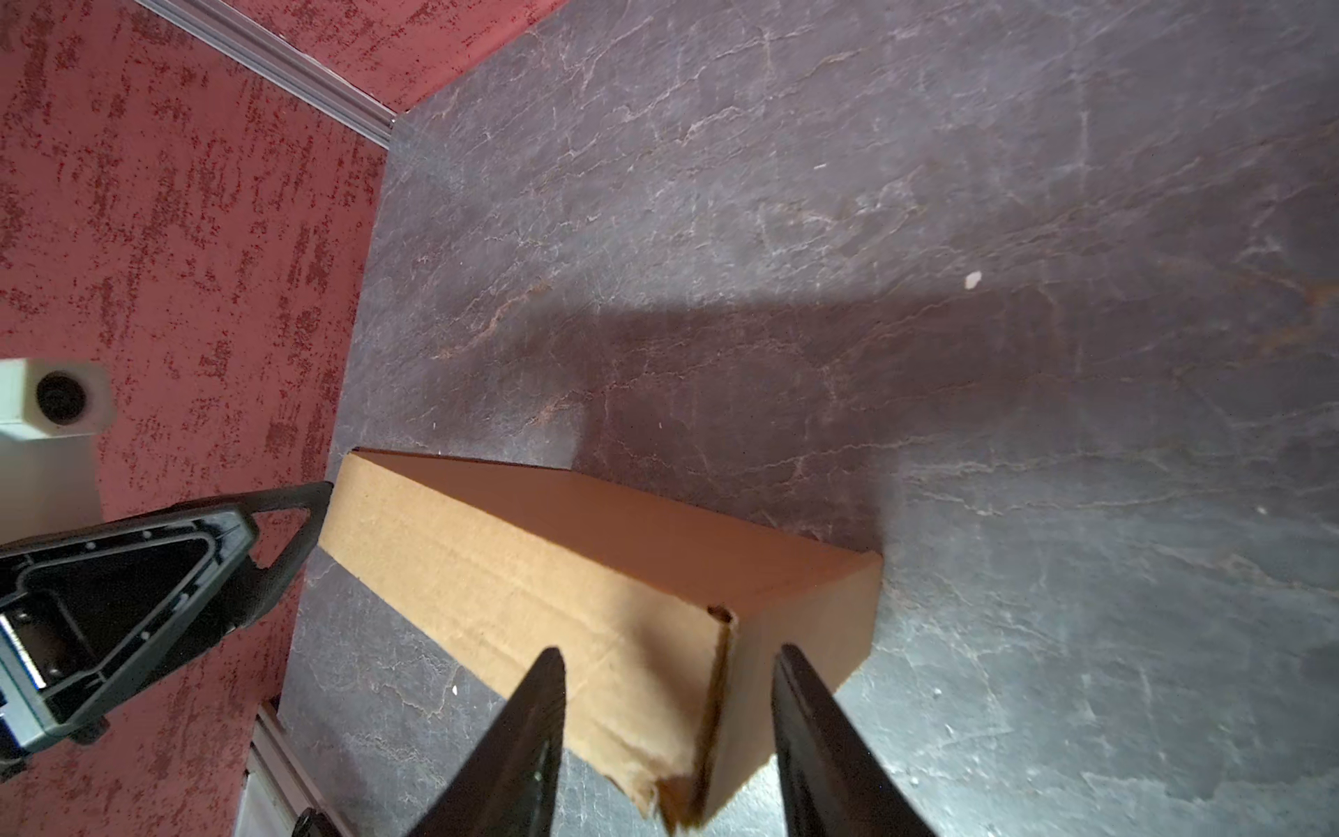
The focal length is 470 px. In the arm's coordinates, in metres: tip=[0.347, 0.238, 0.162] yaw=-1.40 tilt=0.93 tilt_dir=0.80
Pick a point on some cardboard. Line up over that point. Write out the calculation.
Cardboard: pixel (523, 559)
Spot straight below the gripper: (679, 665)
Gap right in the picture ≈ -0.056 m
Gap up in the picture ≈ 0.019 m
Picture right, in the arm's axes = (cos(yaw), sin(yaw)) = (cos(-1.40), sin(-1.40)) = (0.170, -0.985)
Picture up, in the arm's axes = (-sin(yaw), cos(yaw)) = (0.985, 0.170)
Move = gap right × picture right + gap up × picture up = -0.056 × (0.170, -0.985) + 0.019 × (0.985, 0.170) = (0.009, 0.058) m
Target = tip + move = (0.347, 0.238) + (0.009, 0.058) = (0.356, 0.296) m
Length of the move = √(0.009² + 0.058²) = 0.059 m
Already lined up (within 0.02 m)? 0.059 ≥ 0.02, so no
